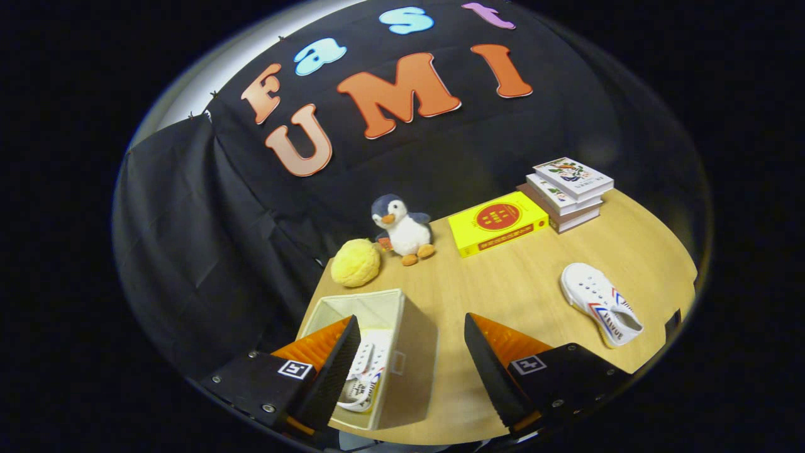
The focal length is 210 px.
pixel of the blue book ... blue book not visible
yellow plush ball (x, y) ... 356,262
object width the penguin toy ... 129 mm
